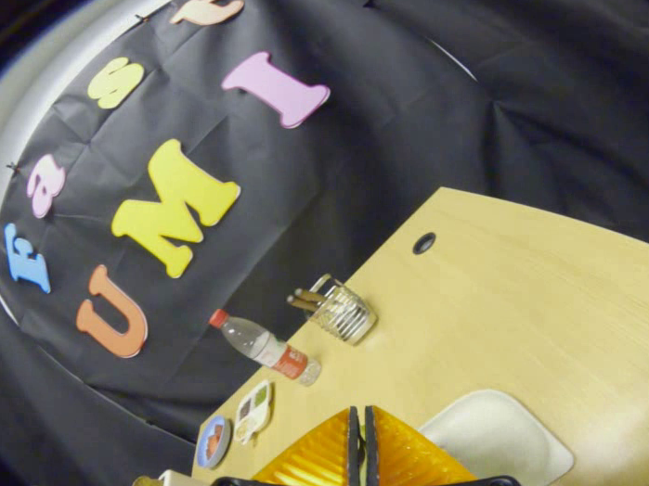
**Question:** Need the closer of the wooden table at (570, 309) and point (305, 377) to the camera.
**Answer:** The wooden table at (570, 309).

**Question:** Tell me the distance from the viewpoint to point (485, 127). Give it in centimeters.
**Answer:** About 72.2 cm.

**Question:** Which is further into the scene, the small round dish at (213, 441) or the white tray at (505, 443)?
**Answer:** The small round dish, I'd say.

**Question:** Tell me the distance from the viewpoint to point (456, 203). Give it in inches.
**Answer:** Estimated at 23.7 in.

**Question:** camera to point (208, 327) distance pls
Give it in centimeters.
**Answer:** About 84.6 cm.

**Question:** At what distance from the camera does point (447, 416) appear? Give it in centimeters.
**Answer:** The depth is 22.4 cm.

